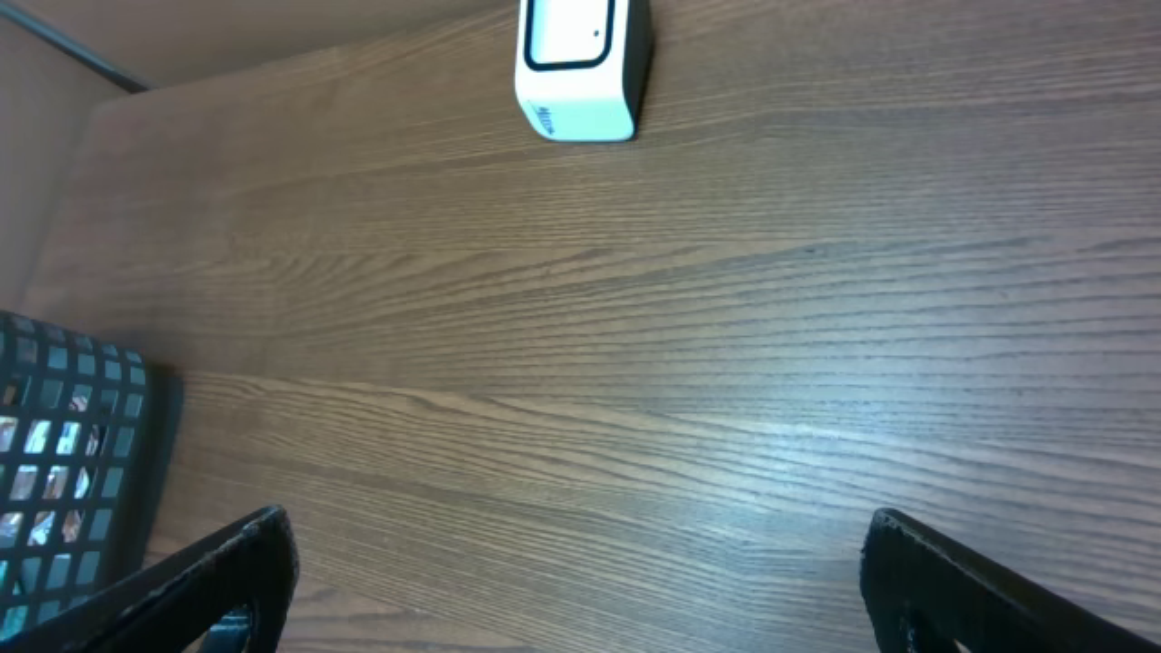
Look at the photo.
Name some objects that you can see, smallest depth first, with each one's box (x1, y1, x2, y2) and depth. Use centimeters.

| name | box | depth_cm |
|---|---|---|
| white box | [515, 0, 653, 141] | 42.3 |
| dark plastic basket | [0, 312, 181, 638] | 51.3 |

